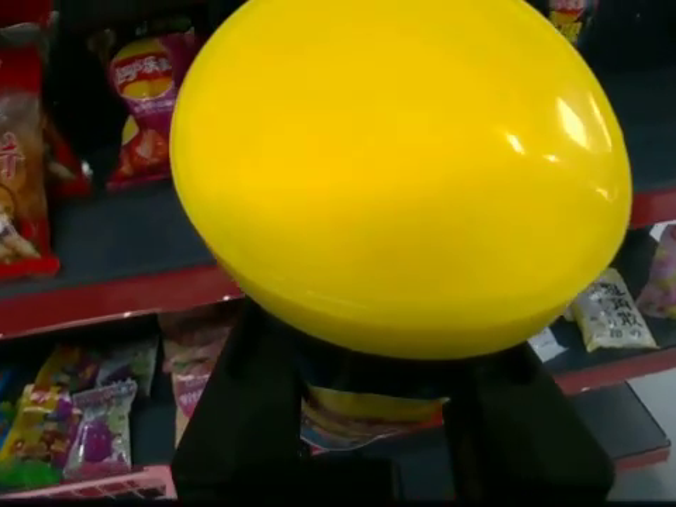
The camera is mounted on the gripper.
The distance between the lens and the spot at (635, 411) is 116.6 cm.
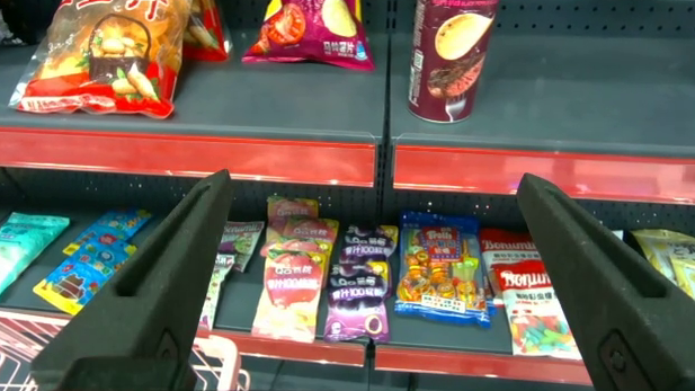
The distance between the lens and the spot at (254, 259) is 73.2 cm.
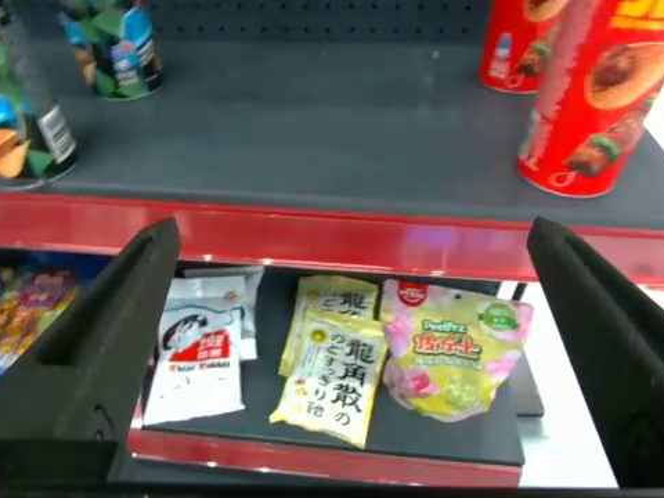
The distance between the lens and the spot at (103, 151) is 34.6 cm.
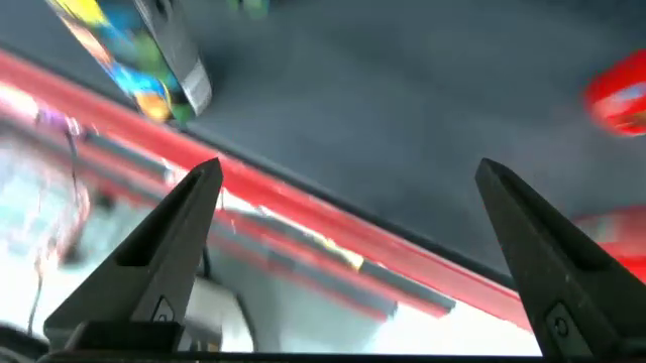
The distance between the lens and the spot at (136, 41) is 18.5 cm.
